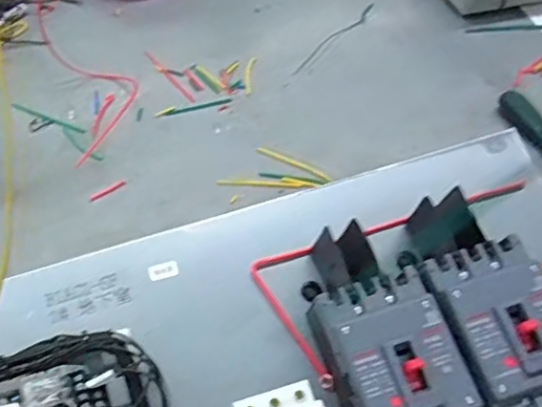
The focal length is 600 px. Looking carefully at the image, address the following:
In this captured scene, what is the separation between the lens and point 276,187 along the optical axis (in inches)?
25.46

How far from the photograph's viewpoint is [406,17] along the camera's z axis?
870 millimetres

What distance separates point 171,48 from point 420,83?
326 millimetres

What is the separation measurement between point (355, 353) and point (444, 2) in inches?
24.60

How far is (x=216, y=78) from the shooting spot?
2.568 ft

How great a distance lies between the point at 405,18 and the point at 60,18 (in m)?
0.485

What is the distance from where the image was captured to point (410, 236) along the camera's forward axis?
51.8 cm

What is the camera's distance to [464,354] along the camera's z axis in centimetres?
41.7

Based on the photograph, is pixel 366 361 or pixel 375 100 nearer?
pixel 366 361

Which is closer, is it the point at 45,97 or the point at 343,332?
the point at 343,332

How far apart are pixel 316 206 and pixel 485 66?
1.216ft

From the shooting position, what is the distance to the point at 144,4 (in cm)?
89.7

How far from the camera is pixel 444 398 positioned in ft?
1.313

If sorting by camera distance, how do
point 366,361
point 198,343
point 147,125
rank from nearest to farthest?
point 366,361 → point 198,343 → point 147,125

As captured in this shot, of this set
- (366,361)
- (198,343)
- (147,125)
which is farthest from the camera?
(147,125)

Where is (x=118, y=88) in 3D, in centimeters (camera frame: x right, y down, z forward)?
(-19.4, -14.4, 76.0)

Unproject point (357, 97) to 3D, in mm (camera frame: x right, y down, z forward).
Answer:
(103, -127, 769)

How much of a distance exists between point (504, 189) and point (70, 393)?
39.0cm

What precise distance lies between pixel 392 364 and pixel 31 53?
2.127 feet

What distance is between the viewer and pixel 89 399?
1.334 ft

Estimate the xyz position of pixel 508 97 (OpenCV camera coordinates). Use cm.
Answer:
(26.2, -11.5, 72.0)

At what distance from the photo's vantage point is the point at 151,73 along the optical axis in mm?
788
